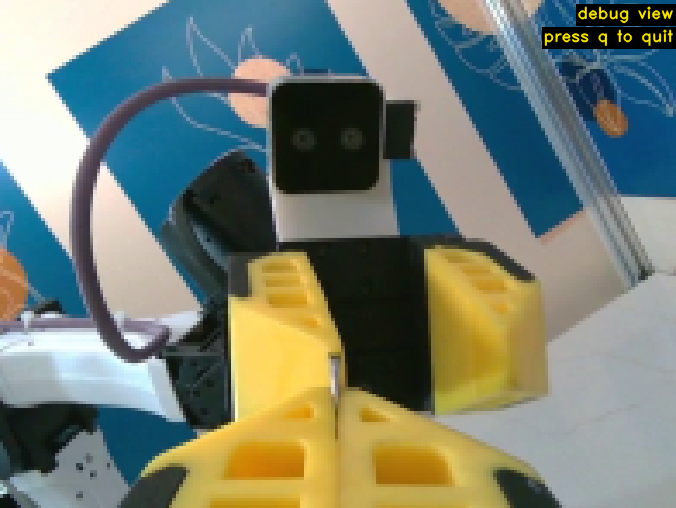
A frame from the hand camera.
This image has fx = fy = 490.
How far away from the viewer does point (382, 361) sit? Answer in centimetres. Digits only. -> 18.6
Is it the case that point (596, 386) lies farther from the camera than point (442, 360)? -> yes
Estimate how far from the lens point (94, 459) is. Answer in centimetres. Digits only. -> 43.9
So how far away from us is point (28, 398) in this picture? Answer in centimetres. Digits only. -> 37.4
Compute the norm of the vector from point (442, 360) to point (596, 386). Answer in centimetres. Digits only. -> 57.9
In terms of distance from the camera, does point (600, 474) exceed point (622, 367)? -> no
